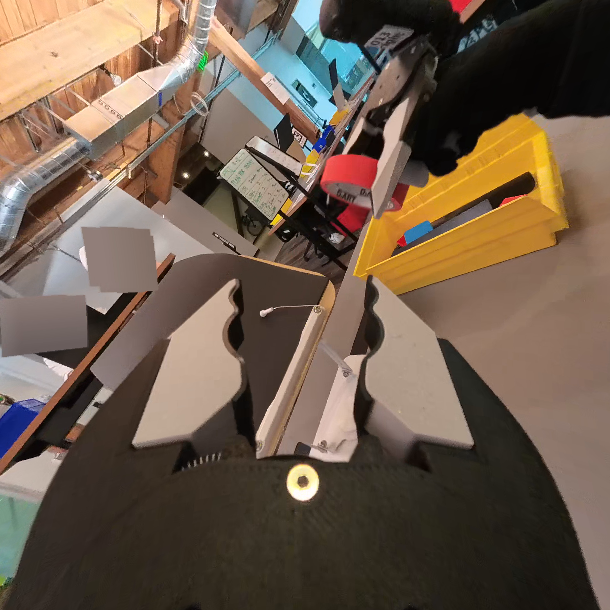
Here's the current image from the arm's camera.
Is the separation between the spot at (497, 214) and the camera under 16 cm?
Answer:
No
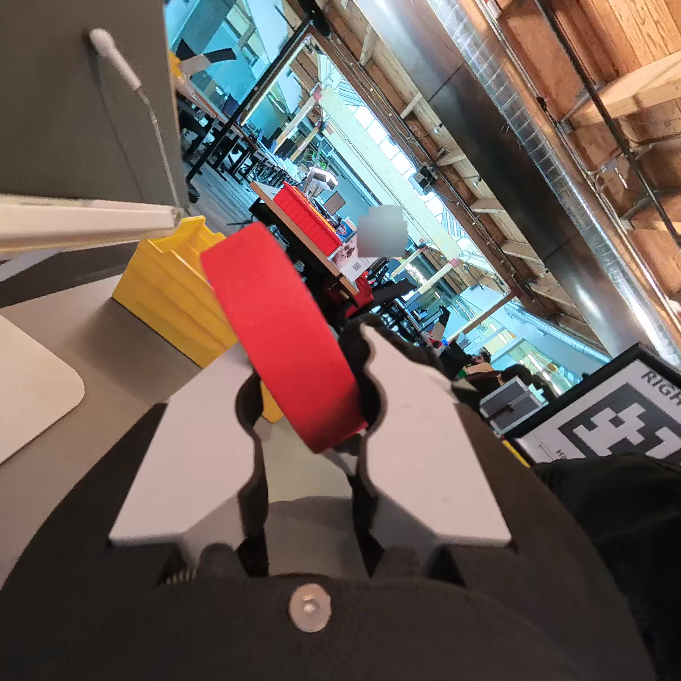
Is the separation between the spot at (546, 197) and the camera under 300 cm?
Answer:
No
